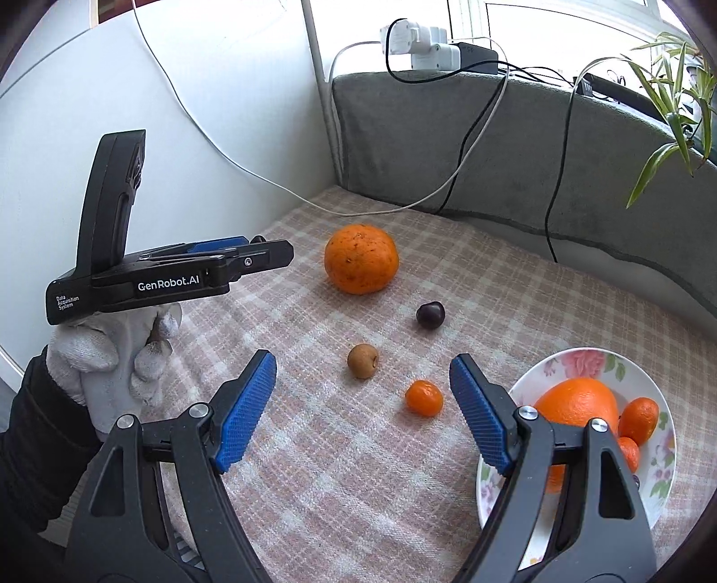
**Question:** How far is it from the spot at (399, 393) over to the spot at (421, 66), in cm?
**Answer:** Approx. 38.1 centimetres.

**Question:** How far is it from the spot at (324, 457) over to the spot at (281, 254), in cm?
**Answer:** Approx. 14.4 centimetres.

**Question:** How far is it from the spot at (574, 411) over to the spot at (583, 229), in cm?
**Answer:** Approx. 23.9 centimetres.

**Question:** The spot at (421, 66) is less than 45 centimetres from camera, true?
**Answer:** Yep.

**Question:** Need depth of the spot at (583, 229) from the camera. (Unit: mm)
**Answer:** Approx. 238 millimetres.

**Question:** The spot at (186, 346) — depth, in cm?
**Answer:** Approx. 24.7 centimetres.

